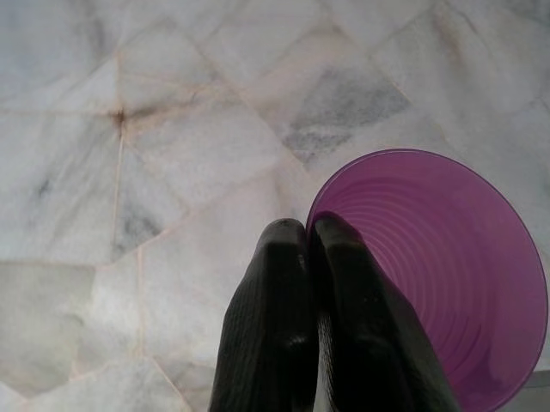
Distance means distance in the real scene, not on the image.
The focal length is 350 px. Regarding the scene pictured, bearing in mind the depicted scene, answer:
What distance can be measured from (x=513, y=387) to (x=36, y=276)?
843 millimetres

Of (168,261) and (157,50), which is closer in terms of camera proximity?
(168,261)

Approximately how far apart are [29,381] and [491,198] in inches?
34.03

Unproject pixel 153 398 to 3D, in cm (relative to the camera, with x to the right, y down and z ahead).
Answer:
(-23.7, 37.2, 65.2)

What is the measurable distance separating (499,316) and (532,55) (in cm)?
91.7

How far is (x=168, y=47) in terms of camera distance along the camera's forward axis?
0.793 m

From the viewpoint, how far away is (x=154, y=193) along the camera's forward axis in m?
0.725

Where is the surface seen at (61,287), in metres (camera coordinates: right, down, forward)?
(-0.441, 0.173, 0.701)

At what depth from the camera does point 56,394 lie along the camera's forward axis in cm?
66.7

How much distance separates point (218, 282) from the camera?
0.680 m

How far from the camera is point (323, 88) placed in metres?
0.753

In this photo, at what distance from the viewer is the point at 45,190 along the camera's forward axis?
0.751 meters

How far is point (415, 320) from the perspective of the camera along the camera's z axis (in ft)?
0.203

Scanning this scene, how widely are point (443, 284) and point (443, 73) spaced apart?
0.771 m

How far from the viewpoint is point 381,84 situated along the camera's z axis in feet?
2.461
